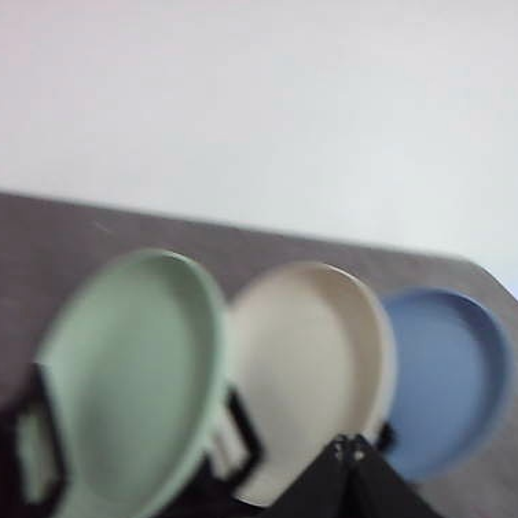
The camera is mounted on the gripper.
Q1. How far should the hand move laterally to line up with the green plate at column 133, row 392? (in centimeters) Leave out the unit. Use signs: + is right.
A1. -15.1

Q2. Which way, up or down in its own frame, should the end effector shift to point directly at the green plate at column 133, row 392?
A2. down

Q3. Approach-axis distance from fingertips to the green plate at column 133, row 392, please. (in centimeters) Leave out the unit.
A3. 28.3

